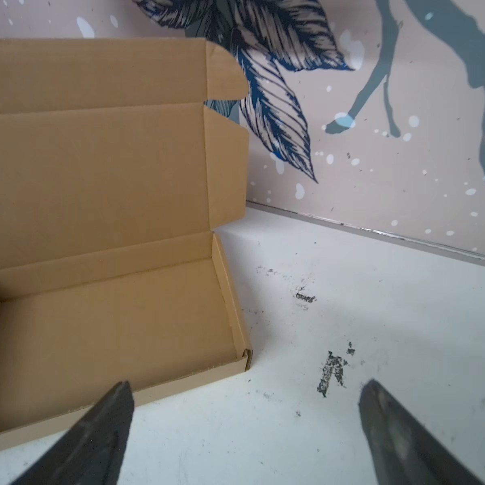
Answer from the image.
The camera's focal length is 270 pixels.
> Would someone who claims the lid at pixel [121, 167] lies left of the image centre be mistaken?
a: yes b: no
b
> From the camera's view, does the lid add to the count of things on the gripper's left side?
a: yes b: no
a
